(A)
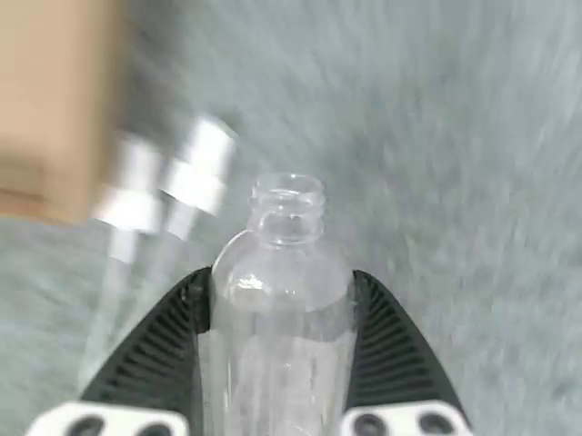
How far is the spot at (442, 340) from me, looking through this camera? 23.9 cm
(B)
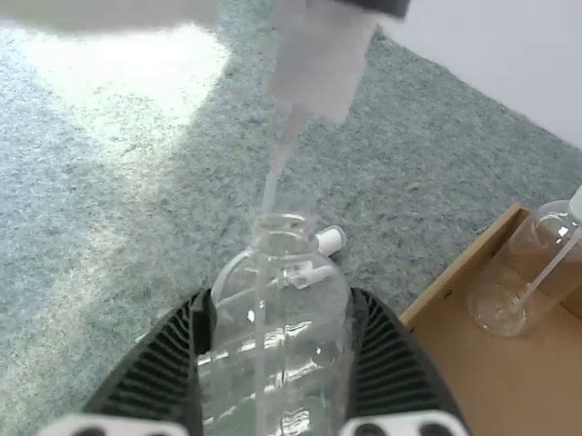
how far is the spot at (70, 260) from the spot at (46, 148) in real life 11.6 cm
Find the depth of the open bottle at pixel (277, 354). 12.5 cm
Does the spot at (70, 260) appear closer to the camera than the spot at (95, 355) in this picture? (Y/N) N
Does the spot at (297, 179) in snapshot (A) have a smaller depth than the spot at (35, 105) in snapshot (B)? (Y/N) Y
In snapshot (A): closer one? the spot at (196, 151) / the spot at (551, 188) the spot at (196, 151)
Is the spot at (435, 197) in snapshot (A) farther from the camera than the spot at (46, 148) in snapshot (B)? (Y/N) N
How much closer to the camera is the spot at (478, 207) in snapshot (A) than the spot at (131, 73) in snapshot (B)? 19.6 cm
